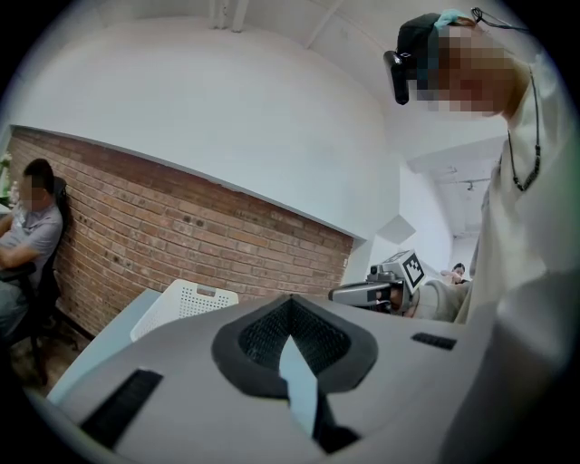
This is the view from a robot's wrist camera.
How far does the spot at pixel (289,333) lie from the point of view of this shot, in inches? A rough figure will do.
Looks like 4 in.
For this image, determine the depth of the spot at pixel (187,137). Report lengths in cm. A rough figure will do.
I'd estimate 48 cm.
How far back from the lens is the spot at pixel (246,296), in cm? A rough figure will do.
Roughly 75 cm from the viewpoint.
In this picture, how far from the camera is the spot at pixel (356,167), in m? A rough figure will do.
Around 0.88 m.
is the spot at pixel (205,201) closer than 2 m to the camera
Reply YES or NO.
YES
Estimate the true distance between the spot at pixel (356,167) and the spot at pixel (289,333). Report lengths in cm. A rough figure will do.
Looks like 106 cm.
